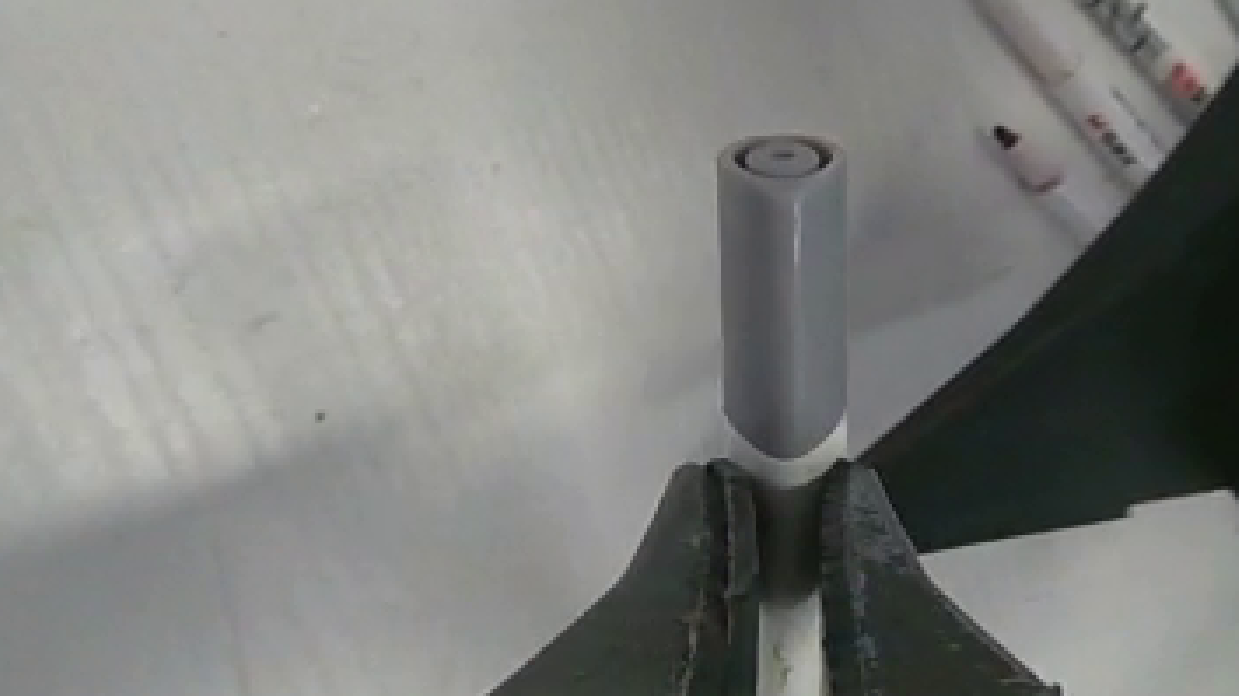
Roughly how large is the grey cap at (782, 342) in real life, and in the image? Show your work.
Actual size ≈ 3.3 cm
Opposite edges: (782, 138), (782, 456)
Size in the image = 456 − 138 = 318 px
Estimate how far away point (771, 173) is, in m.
0.130
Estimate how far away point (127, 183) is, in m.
0.175
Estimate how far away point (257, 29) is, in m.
0.185
